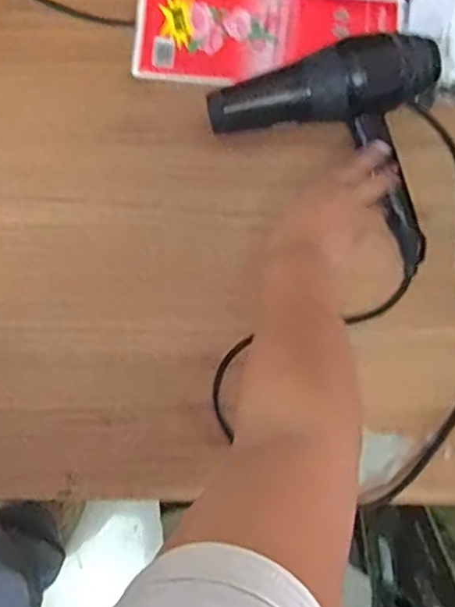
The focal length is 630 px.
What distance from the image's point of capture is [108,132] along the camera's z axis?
0.682 m

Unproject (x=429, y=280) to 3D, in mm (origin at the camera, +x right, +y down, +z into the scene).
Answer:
(211, -26, 689)

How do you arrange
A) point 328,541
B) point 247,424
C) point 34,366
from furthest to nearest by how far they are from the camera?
point 34,366, point 247,424, point 328,541

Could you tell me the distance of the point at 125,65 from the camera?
71.0 cm

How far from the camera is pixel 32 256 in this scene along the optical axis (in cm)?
64.7

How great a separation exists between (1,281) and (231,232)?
0.252 meters

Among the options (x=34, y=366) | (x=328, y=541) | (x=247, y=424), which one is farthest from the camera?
(x=34, y=366)

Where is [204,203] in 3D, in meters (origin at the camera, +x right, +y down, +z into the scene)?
(-0.026, -0.111, 0.688)

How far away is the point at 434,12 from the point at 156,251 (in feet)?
1.330

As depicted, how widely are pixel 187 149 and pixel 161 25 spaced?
0.487 ft

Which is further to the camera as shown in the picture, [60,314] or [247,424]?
[60,314]

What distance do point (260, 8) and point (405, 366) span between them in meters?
0.429

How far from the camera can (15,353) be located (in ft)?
2.083

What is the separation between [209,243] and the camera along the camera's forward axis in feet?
2.228

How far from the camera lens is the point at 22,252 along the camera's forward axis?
64.7 centimetres

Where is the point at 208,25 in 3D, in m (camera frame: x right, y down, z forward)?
(-0.022, -0.322, 0.707)

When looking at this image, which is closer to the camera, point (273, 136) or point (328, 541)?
point (328, 541)

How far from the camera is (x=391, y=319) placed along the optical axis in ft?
2.264

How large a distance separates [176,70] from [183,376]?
34.8cm

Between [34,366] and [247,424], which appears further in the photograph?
[34,366]

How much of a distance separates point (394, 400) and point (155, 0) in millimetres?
511

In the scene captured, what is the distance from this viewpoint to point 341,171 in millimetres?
584

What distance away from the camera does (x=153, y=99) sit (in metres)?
0.704
